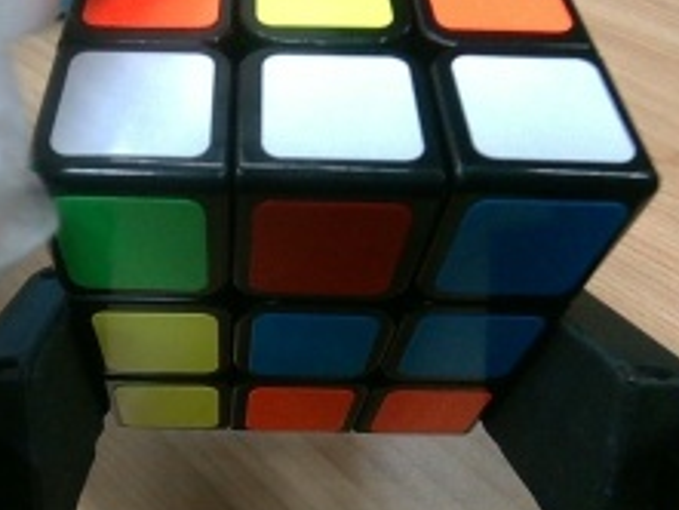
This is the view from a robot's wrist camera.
For the surface at <96, 428> and the surface at <342, 99>, which is farther from the camera? Answer in a sentence.
Answer: Between the surface at <96, 428> and the surface at <342, 99>, the more distant from the lens is the surface at <96, 428>.
How far back is the surface at <133, 373> relative to the scrambled puzzle cube at <327, 170>, as seen by the camera (centimetres)? Answer in a sentence.
Answer: The surface at <133, 373> sits deeper in the scene than the scrambled puzzle cube at <327, 170>, by 2.1 centimetres.
Tell me how far into the scene the surface at <474, 274> sits, measured from the camera. (Unit: centimetres) Answer in a sentence.
Answer: The distance from the camera to the surface at <474, 274> is 6.9 centimetres.
What's the distance between the scrambled puzzle cube at <327, 170> and the surface at <96, 428> (centimetres)? Answer in a sentence.
Answer: A straight line from the scrambled puzzle cube at <327, 170> to the surface at <96, 428> would be 4.9 centimetres long.
What's the camera's distance to the surface at <222, 29> (centimetres)? Answer in a sentence.
Answer: In this image, the depth of the surface at <222, 29> is roughly 6.6 centimetres.
What's the depth of the surface at <87, 354> in this frame (centimetres)? Answer in a sentence.
Answer: The estimated depth of the surface at <87, 354> from the camera is 7.5 centimetres.
Estimate depth: the surface at <591, 225>. (Unit: centimetres) Answer in a sentence.
Answer: Seen from the camera, the surface at <591, 225> lies at a depth of 6.5 centimetres.
how far the surface at <591, 225> from the surface at <133, 373>
(Unit: centimetres) Reply in plain English.
Answer: Straight-line distance, the surface at <591, 225> to the surface at <133, 373>: 5.2 centimetres.
